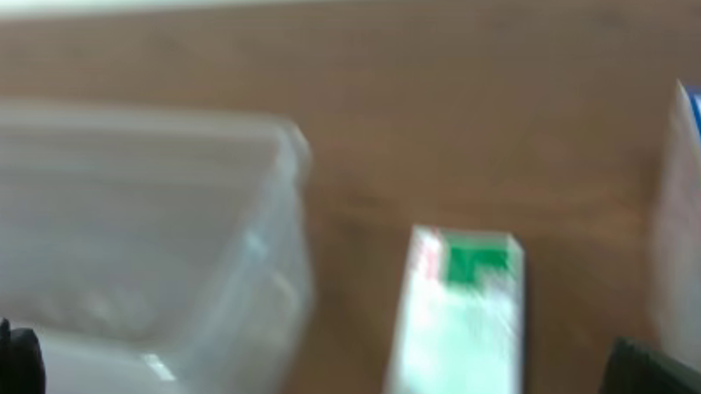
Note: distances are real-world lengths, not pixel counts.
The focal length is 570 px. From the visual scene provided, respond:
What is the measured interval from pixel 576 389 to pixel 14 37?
677 millimetres

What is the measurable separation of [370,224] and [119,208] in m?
0.151

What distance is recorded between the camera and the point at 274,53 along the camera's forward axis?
520mm

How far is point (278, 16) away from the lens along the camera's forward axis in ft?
1.896

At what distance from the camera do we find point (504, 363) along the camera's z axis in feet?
0.803

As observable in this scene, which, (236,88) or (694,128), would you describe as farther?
(236,88)

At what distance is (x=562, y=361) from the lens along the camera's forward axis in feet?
0.880

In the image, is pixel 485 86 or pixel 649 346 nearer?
pixel 649 346

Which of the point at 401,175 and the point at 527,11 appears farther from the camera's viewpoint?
the point at 527,11

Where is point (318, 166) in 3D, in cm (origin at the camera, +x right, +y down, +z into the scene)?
(-2.3, -2.1, 39.2)

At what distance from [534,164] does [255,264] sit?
221mm

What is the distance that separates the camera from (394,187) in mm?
368

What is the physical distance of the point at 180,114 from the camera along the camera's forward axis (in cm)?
46.4

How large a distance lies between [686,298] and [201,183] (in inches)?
8.96

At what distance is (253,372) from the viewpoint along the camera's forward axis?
0.245 meters

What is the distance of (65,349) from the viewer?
0.623 feet

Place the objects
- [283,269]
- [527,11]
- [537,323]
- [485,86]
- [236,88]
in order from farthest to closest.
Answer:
[527,11] → [236,88] → [485,86] → [537,323] → [283,269]

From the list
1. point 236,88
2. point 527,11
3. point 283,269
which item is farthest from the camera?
point 527,11

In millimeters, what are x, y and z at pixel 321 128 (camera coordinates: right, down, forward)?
(-22, -52, 425)

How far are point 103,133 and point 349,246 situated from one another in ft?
0.494

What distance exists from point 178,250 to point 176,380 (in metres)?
0.167

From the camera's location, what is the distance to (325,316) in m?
0.302

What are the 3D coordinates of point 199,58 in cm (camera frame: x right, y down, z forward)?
(-14.5, -13.3, 53.1)
